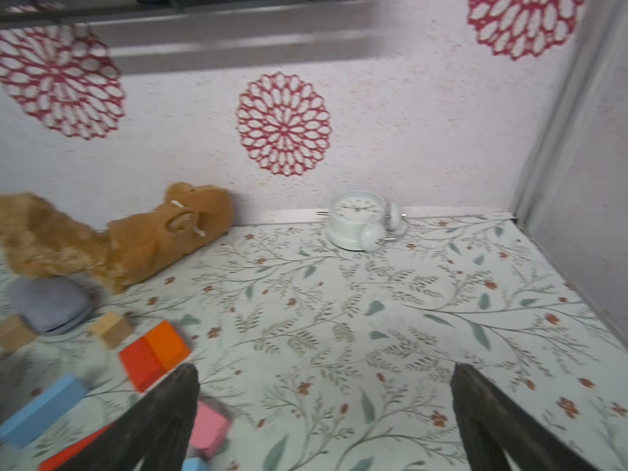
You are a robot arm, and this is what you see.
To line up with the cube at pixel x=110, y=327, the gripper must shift left.
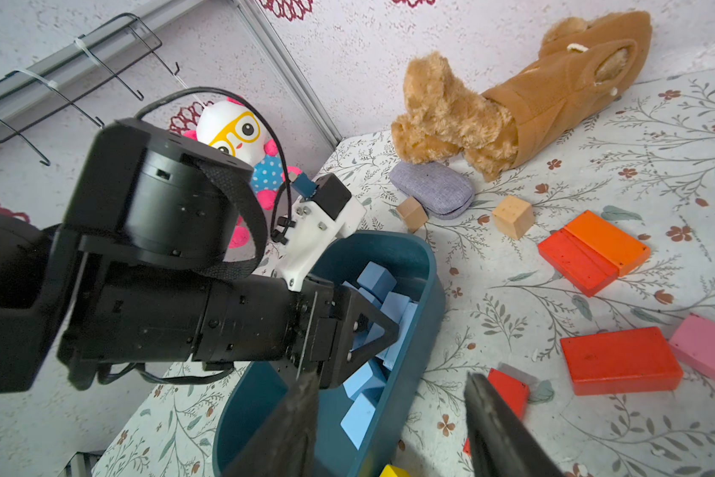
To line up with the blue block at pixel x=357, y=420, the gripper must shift left.
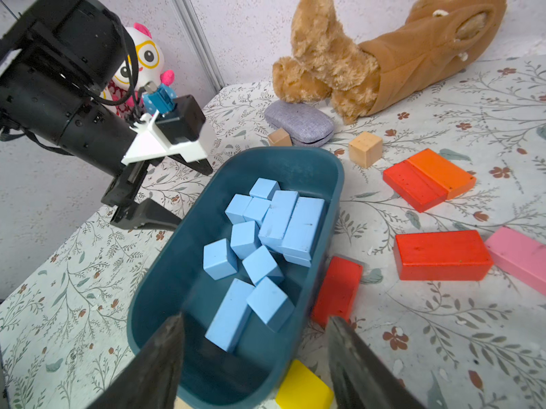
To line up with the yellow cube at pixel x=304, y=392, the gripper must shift right.
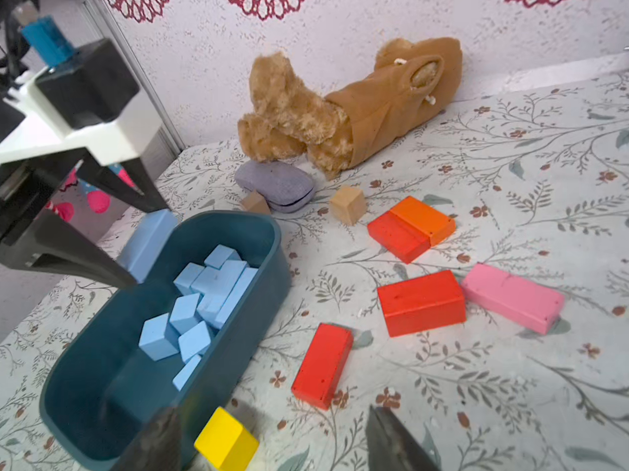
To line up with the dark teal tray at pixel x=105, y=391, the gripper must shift left.
